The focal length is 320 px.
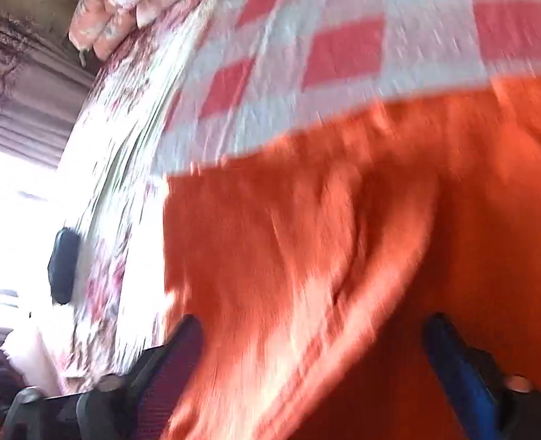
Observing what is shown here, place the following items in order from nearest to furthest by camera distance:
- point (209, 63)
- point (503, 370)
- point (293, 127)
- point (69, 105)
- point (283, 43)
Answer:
1. point (503, 370)
2. point (293, 127)
3. point (283, 43)
4. point (209, 63)
5. point (69, 105)

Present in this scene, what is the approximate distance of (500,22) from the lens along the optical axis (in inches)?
4.61

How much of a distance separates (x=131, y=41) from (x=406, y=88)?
5.224 ft

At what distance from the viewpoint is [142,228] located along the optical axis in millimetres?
566

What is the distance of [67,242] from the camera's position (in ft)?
2.922

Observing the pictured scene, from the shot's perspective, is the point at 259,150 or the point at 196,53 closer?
the point at 259,150

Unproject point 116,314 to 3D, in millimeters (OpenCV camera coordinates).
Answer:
(-318, 184, 577)

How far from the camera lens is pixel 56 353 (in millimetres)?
938

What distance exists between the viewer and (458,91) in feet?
0.383

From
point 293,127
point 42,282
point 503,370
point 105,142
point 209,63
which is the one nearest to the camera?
point 503,370

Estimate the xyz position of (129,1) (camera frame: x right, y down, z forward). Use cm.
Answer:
(-59.9, -87.0, 97.4)

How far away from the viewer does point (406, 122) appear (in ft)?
0.428

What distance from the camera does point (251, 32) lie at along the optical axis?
264 millimetres

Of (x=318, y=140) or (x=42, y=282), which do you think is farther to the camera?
(x=42, y=282)

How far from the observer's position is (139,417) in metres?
0.068

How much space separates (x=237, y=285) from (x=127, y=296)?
1.559 feet

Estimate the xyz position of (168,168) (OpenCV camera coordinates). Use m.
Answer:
(-0.095, -0.048, 0.283)

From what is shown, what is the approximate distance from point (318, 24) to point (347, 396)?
241mm

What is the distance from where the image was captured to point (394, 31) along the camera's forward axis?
162 mm

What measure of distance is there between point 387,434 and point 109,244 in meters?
0.714

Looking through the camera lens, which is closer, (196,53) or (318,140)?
(318,140)

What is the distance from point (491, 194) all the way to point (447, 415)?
0.088 m

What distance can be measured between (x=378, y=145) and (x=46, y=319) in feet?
5.159
